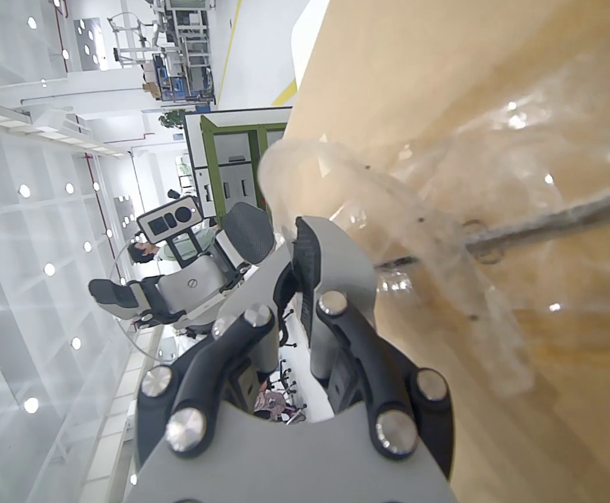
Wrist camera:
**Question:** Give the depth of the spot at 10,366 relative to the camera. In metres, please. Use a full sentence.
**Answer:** The distance from the camera to the spot at 10,366 is 3.48 m.

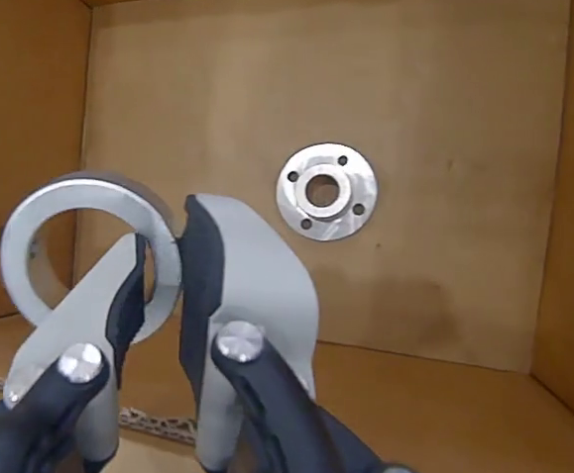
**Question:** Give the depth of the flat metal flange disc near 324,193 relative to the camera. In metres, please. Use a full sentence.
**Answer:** The distance from the camera to the flat metal flange disc near 324,193 is 0.30 m.

